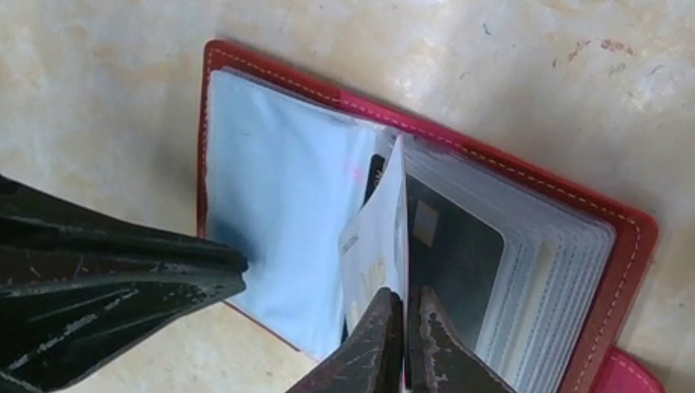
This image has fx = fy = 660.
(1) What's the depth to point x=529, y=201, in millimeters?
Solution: ~166 mm
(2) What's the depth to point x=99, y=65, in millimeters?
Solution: ~282 mm
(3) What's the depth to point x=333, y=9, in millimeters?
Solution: ~202 mm
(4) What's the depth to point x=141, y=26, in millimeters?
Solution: ~259 mm
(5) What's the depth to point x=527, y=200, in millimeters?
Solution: ~167 mm
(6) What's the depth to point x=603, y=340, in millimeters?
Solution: ~171 mm
